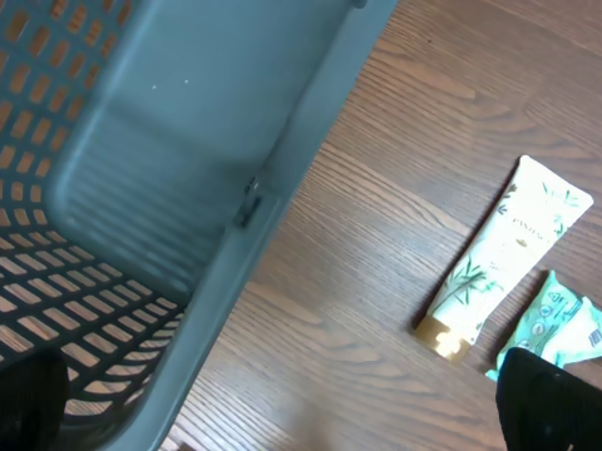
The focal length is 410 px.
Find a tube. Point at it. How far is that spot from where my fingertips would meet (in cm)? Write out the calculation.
Where the fingertips would meet: pixel (273, 371), depth ~ 9.5 cm
Tube: pixel (543, 204), depth ~ 38.3 cm
Forward = object depth - fingertip depth = 38.3 - 9.5 = 28.8 cm
Right of the fingertips ~ 25.4 cm
Down from the fingertips ~ -5.5 cm
Total distance = sqrt(forward**2 + right**2 + down**2) = sqrt(28.8**2 + 25.4**2 + (-5.5)**2) = 38.8 cm
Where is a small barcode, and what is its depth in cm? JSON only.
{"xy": [596, 337], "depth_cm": 36.1}
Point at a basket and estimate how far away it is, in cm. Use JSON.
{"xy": [100, 129], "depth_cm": 43.7}
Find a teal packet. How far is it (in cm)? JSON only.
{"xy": [568, 332], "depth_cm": 35.9}
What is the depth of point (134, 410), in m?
0.163
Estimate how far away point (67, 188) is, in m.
0.437
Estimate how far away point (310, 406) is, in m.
0.430
